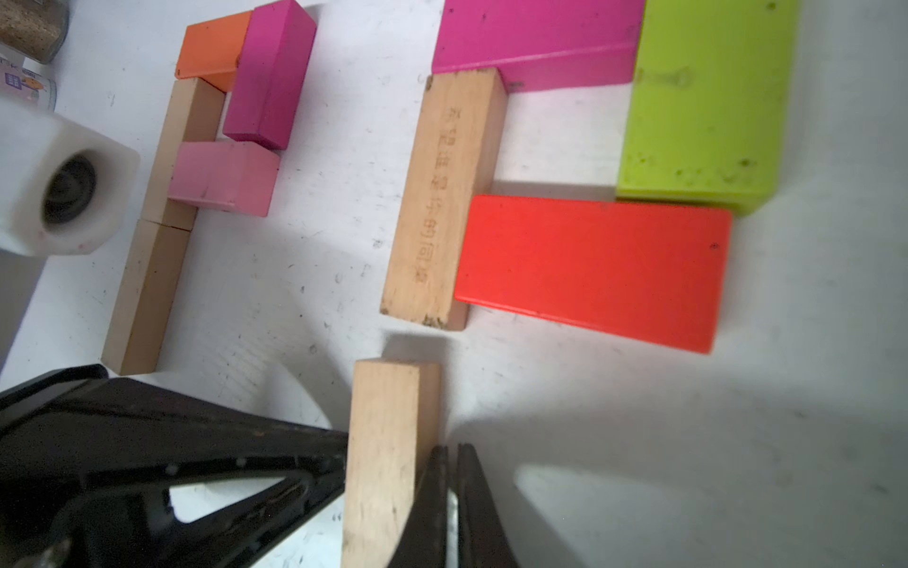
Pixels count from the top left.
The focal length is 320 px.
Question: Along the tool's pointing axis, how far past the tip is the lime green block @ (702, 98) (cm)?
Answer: 2.2 cm.

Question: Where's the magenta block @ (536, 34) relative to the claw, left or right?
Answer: Right, that's it.

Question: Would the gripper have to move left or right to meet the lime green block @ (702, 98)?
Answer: My answer: right.

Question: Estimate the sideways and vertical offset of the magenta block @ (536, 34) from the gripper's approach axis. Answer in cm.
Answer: The alignment correction needed for the magenta block @ (536, 34) in the gripper frame is 2.4 cm to the right and 10.6 cm up.

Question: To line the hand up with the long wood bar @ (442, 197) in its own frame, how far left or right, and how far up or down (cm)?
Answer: In the end effector's frame, pointing the fingers straight at the long wood bar @ (442, 197) calls for a shift of 0.4 cm to the left and 6.5 cm up.

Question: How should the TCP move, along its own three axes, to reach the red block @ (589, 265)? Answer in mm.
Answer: The hand-frame displacement from the fingertips to the red block @ (589, 265) is 34 mm to the right, 56 mm up and 10 mm forward.

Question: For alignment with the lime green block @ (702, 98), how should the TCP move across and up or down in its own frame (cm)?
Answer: It's 5.8 cm to the right and 9.0 cm up in the gripper's frame.

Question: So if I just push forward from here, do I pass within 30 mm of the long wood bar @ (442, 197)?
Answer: No

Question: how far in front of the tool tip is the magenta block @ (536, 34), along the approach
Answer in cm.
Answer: About 5.0 cm, forward only.

